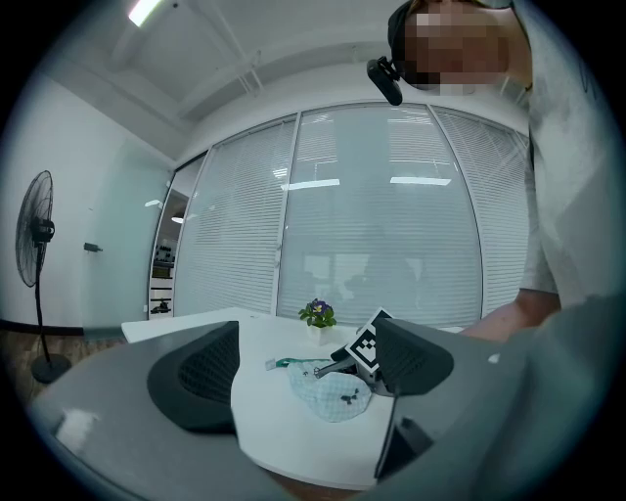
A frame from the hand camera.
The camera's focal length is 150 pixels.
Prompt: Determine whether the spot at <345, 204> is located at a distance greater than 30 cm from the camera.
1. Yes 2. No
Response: 1

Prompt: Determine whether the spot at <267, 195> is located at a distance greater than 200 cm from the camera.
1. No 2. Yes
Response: 1

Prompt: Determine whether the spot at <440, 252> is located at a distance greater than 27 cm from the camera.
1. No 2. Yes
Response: 2

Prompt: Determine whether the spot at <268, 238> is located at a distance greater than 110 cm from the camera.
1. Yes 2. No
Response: 2

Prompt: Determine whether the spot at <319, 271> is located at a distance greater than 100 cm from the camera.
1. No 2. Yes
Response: 1

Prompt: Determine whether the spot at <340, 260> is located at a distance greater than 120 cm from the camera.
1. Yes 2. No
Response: 2

